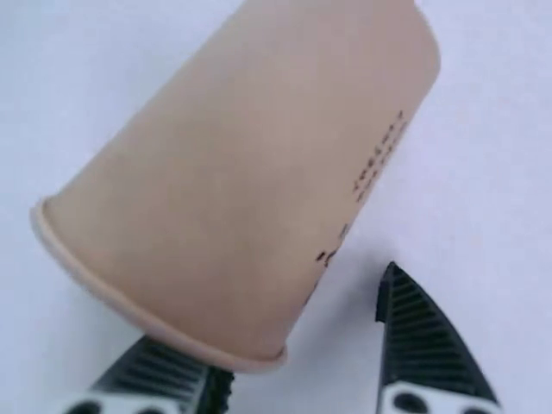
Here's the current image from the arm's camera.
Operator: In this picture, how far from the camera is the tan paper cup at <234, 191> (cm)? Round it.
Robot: 9 cm
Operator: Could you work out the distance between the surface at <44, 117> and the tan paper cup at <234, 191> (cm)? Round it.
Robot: 12 cm
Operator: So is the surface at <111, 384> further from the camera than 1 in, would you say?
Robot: yes
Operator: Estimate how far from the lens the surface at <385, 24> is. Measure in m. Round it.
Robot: 0.10 m
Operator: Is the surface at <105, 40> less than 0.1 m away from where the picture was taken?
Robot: no
